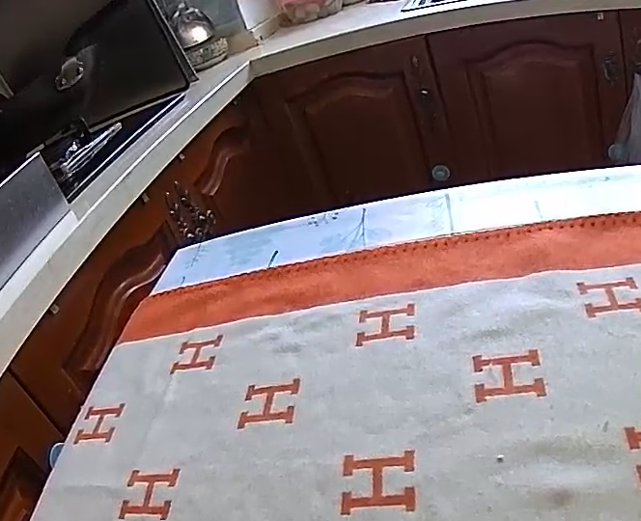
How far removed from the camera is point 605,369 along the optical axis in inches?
13.59

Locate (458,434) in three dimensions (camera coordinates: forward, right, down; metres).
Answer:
(0.343, 0.084, 0.106)

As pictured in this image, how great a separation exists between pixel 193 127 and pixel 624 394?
2.550 feet

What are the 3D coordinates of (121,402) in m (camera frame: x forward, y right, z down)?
(0.500, -0.182, 0.119)

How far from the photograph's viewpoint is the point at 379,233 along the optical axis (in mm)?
587

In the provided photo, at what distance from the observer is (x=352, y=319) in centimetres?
47.7

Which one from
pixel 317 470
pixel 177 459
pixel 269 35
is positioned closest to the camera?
pixel 317 470

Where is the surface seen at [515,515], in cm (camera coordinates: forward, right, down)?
(28.2, 10.3, 13.5)

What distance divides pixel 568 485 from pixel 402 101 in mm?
966

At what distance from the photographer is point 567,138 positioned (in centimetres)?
110.2

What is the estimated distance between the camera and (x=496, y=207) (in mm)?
562

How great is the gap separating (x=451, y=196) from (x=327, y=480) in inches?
14.07

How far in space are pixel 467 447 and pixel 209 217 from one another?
2.260 feet

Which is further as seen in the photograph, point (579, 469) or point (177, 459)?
point (177, 459)

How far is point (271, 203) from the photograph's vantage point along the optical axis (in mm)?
1199

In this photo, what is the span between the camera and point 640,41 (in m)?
0.957

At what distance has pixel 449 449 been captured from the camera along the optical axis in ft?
1.105

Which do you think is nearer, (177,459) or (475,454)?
(475,454)

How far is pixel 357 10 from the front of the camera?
1314mm

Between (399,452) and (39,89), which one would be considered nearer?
(399,452)

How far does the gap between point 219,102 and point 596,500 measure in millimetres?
914

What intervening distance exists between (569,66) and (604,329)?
82.2 cm

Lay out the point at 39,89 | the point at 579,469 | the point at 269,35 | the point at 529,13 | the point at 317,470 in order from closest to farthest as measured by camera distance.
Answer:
1. the point at 579,469
2. the point at 317,470
3. the point at 39,89
4. the point at 529,13
5. the point at 269,35
